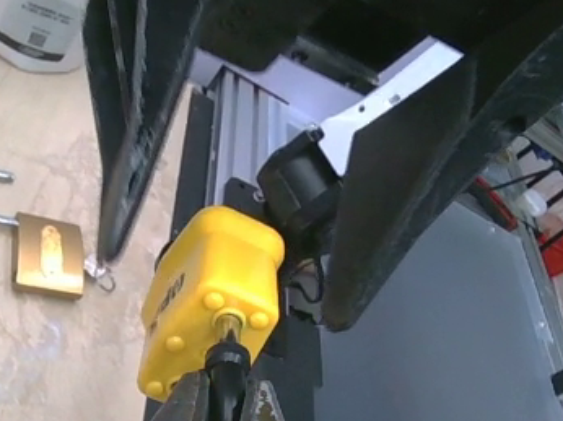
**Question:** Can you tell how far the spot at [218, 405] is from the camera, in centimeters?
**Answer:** Around 13 centimeters.

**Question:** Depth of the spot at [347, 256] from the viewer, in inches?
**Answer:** Around 8 inches.

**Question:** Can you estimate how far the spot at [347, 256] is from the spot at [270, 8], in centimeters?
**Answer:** Around 8 centimeters.

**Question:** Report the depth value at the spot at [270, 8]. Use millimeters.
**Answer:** Around 185 millimeters.

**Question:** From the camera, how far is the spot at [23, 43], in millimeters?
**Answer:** Around 577 millimeters.

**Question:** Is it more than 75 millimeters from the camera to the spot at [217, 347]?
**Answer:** Yep.

